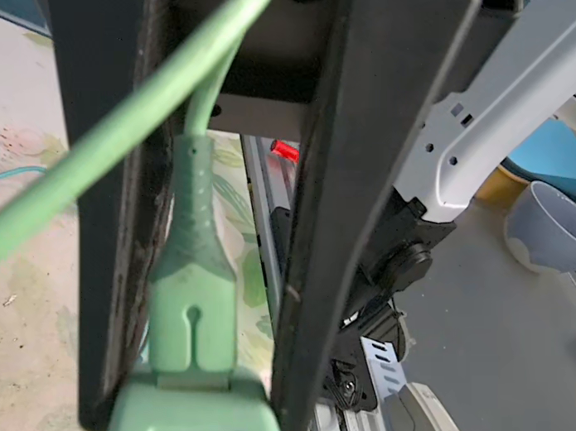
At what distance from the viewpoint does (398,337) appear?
1.896ft

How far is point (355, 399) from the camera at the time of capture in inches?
18.81

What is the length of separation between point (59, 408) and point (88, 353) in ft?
0.943

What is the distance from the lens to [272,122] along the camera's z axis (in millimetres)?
144

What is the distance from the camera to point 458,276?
0.727m

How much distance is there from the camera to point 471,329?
2.205 ft

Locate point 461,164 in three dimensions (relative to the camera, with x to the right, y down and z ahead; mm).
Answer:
(115, -34, 416)

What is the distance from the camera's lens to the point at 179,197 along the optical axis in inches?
3.67

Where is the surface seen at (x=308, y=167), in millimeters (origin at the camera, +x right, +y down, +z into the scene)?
(2, -7, 94)

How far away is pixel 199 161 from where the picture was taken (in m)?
0.095

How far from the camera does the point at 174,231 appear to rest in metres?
0.091

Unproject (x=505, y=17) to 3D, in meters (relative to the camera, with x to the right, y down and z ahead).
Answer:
(0.041, -0.036, 0.116)

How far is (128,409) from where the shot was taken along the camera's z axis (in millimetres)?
82
